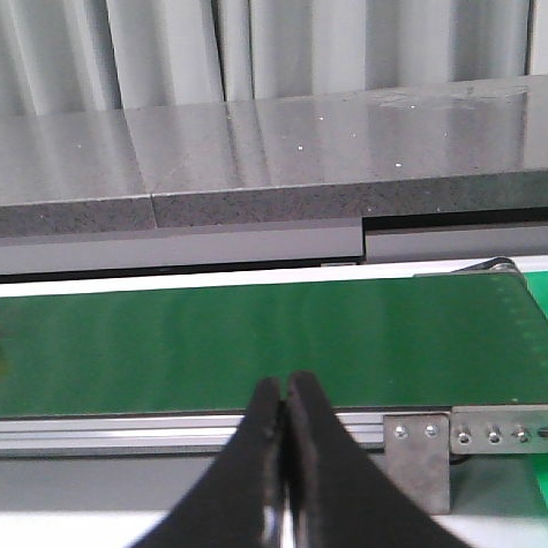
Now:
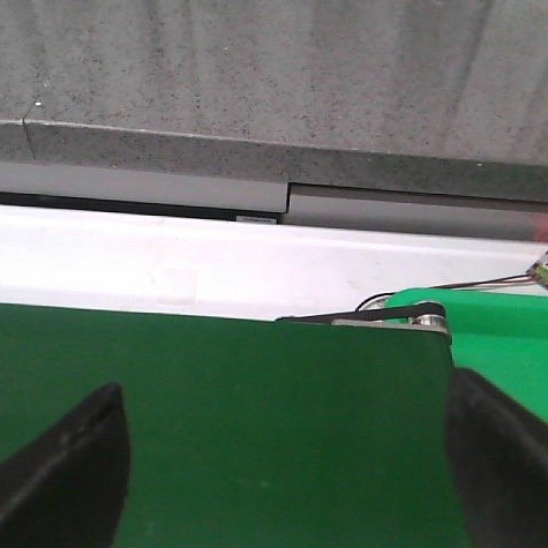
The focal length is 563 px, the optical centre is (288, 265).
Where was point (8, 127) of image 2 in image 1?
[140, 201]
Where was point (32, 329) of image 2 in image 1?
[165, 302]
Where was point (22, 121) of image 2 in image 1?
[150, 195]
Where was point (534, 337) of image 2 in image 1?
out of view
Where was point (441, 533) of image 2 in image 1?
[536, 382]
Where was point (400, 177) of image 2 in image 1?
[458, 198]
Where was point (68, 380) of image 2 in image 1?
[195, 326]
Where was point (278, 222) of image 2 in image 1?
[358, 263]
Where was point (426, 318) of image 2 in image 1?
[499, 266]
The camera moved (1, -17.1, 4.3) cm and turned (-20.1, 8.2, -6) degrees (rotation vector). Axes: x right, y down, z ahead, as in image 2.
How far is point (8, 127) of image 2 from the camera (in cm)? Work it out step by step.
In image 1: (140, 201)
Lens distortion: small
Without the rotation = (140, 201) rotated by (20.1, -8.2, 6) degrees = (46, -50)
Disparity in y = -50 - 127 = -177 px
Pixels from centre = -50 - 265 = -315 px
Depth = (focal length × move down - pixels from centre × move ahead) / disparity = (563 × (-17.1) - (-315) × 4.3) / (-177) = (-9627.3 - (-1354.5)) / (-177) = -8272.8 / (-177) = 46.7 cm
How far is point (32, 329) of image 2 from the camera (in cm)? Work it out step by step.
In image 1: (165, 302)
Lens distortion: small
Without the rotation = (165, 302) rotated by (20.1, -8.2, 6) degrees = (76, 78)
Disparity in y = 78 - 329 = -251 px
Pixels from centre = 78 - 265 = -187 px
Depth = (focal length × move down - pixels from centre × move ahead) / disparity = (563 × (-17.1) - (-187) × 4.3) / (-251) = (-9627.3 - (-804.1)) / (-251) = -8823.2 / (-251) = 35.2 cm
